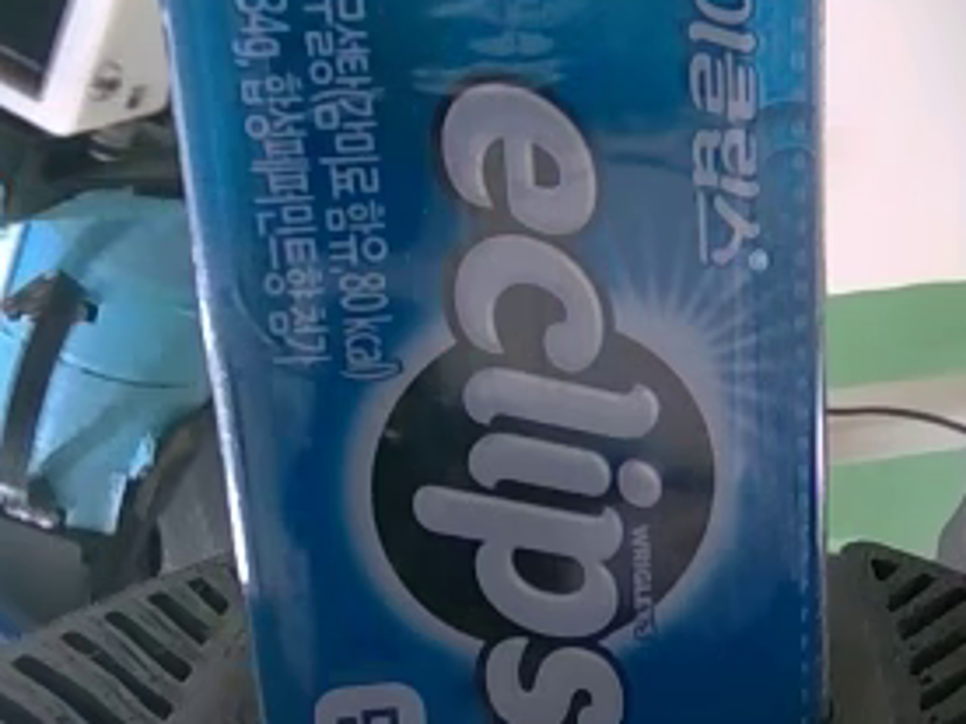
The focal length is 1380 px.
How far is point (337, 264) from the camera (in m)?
0.078
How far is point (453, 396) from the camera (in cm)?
8.1
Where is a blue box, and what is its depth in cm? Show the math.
Location: (505, 124)
Endpoints: (231, 475), (815, 469)
Apparent size = √((815 - 231)² + (475 - 469)²) = 584 px
True size ≈ 3.5 cm
Distance = focal length · true size / apparent size = 1380 · 3.5 / 584 = 8.3 cm
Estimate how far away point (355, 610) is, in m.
0.083
